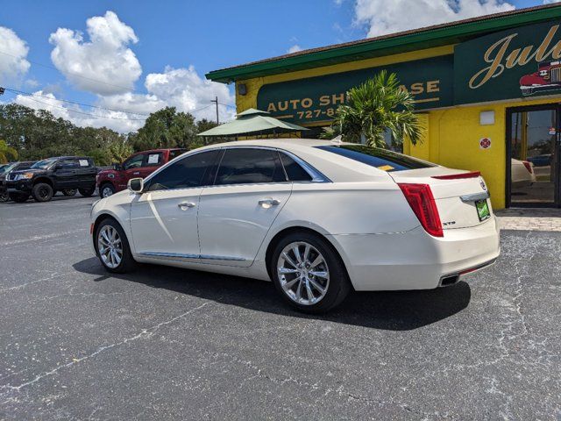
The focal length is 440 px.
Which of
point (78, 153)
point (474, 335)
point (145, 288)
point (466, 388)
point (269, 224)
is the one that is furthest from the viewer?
point (78, 153)

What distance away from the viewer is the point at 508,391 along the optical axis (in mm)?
2529

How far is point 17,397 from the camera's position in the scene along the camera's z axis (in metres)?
2.65

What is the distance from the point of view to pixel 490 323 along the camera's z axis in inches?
139

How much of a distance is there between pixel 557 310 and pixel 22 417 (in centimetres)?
397

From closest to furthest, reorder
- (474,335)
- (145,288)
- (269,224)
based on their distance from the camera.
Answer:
1. (474,335)
2. (269,224)
3. (145,288)

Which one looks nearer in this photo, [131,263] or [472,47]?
[131,263]

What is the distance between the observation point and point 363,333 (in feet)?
11.1

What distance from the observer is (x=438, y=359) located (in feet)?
9.64

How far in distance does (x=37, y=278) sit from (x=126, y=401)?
11.3 ft

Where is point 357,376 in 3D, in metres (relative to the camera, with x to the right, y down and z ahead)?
(0.48, 1.03, 2.76)

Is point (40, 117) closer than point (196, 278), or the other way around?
point (196, 278)

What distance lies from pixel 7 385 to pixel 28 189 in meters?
17.1

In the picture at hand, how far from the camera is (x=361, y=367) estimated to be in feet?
9.41

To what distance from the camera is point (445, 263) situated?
3291mm

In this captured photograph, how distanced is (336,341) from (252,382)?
0.79 m

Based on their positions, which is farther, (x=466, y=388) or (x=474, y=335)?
(x=474, y=335)

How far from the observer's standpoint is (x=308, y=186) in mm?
3766

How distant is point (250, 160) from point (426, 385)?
2537mm

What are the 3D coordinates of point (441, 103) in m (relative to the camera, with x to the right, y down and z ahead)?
(3.72, -2.48, 10.30)

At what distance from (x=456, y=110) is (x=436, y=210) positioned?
7.97 m

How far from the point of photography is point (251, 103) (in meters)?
13.8

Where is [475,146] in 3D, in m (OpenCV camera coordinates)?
(4.48, -1.46, 10.21)
